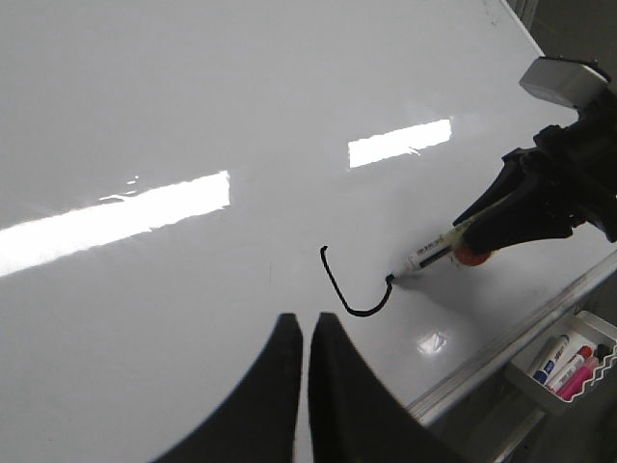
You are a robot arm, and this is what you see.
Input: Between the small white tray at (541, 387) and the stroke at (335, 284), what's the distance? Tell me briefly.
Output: Estimated: 16.8 inches.
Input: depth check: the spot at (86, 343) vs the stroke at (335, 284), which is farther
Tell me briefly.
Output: the stroke at (335, 284)
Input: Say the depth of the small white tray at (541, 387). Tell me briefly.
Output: Estimated at 24.7 inches.
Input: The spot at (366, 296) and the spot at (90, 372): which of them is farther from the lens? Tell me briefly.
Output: I think the spot at (366, 296).
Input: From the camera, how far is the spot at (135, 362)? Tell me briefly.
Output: About 10.3 inches.
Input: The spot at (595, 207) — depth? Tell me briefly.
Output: Looks like 12.6 inches.
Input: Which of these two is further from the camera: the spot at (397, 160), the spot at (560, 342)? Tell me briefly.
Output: The spot at (560, 342) is further away.
